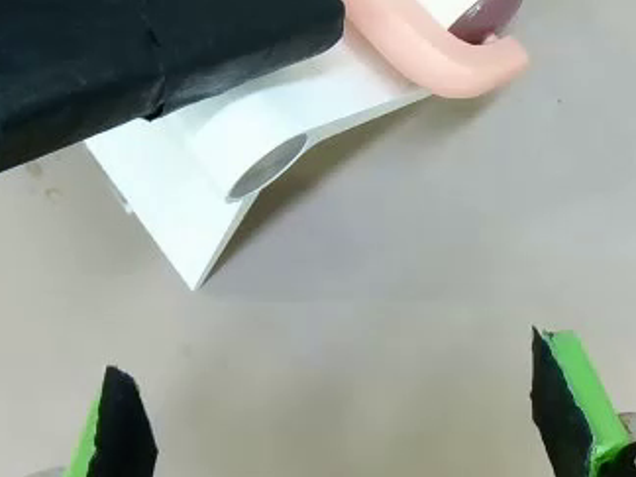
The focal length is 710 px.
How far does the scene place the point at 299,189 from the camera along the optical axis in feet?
0.80

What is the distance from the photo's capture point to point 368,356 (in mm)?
239

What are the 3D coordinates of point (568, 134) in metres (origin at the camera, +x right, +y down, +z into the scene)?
(0.087, -0.035, 0.233)

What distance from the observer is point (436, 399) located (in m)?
0.24

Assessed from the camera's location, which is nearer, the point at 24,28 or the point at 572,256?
the point at 24,28

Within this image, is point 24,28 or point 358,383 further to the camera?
point 358,383

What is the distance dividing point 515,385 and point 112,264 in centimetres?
14.9

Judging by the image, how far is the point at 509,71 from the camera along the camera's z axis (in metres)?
0.18

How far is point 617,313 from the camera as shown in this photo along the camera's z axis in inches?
9.03

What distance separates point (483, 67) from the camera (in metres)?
0.17

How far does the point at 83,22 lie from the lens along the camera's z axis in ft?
0.36

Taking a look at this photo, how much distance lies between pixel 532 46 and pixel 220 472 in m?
0.19

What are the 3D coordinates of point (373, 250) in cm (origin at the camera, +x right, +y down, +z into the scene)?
(1.9, 0.4, 24.0)

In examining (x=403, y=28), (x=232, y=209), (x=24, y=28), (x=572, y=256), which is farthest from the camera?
(x=572, y=256)

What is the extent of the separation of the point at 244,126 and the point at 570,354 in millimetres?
81

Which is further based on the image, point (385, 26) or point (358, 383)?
point (358, 383)

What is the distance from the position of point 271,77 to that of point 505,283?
0.12 metres

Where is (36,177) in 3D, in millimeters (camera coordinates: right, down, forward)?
(-108, -22, 256)

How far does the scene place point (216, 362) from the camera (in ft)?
0.81

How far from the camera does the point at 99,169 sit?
0.831ft

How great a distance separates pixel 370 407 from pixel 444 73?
12.1cm

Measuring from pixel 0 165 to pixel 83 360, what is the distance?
0.543 feet

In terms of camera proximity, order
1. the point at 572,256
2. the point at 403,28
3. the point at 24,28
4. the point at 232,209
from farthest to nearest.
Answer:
the point at 572,256 → the point at 232,209 → the point at 403,28 → the point at 24,28
